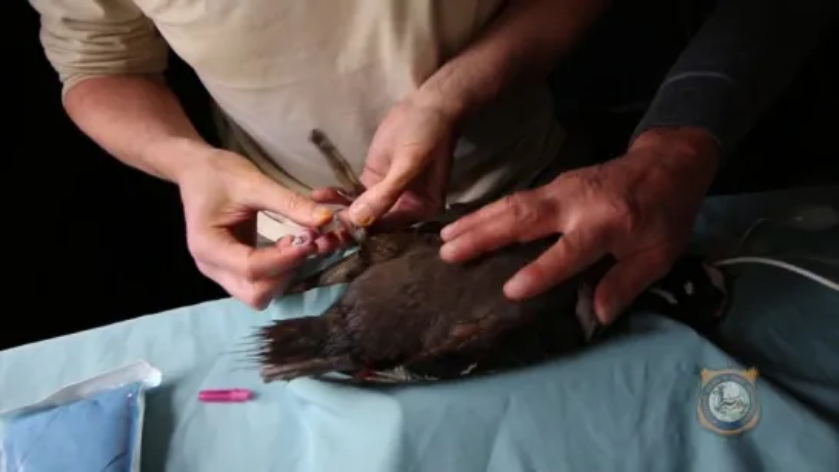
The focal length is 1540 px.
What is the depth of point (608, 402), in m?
1.110
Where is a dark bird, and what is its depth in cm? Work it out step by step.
Pixel: (427, 311)
Edges: (260, 329), (704, 311)
Span in the image = sqrt((704 - 260)^2 + (329 - 311)^2) = 444 px
Physical span ≈ 32.0 cm
Distance = focal length * physical span / span in the image = 1540 * 32.0 / 444 = 111.0 cm
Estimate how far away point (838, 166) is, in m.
1.582
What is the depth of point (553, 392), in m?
1.112
